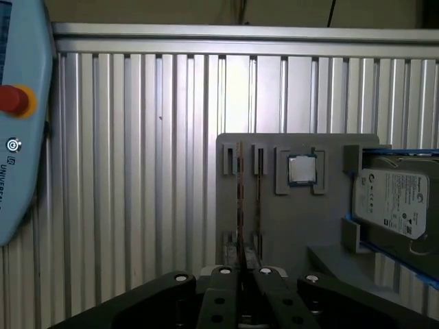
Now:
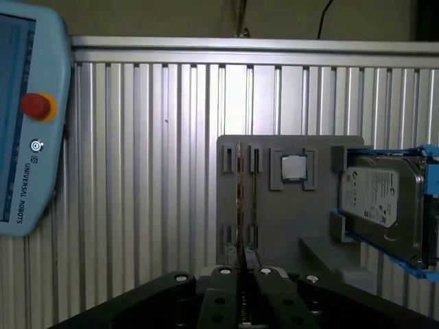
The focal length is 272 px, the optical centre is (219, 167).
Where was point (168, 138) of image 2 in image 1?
[162, 137]
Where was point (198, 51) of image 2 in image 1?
[196, 40]
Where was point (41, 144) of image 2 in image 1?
[19, 144]
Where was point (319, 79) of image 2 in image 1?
[329, 71]
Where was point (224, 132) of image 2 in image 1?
[225, 130]
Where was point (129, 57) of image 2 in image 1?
[119, 46]
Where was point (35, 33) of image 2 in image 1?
[10, 19]
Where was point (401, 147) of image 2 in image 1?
[420, 147]
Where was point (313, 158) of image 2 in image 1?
[324, 159]
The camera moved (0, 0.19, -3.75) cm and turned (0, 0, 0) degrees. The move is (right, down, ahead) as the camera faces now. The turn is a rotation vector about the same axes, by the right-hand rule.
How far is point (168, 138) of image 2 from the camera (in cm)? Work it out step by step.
In image 1: (162, 137)
Lens distortion: small
Corrected for the turn = (162, 137) rotated by (0, 0, 0) degrees = (162, 137)
Shift in x = 162 - 168 = -6 px, too small to triangulate
Estimated depth ≈ 37.9 cm
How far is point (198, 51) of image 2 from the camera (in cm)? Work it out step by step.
In image 1: (196, 40)
Lens distortion: small
Corrected for the turn = (196, 40) rotated by (0, 0, 0) degrees = (196, 40)
Shift in y = 40 - 51 = -11 px
Pixels from centre = 40 - 167 = -127 px
Depth = (focal length * move down - pixels from centre * move ahead) / shift = (272 * 0.19 - (-127) * (-3.75)) / (-11) = (51.68 - 476.25) / (-11) = -424.57 / (-11) = 38.6 cm
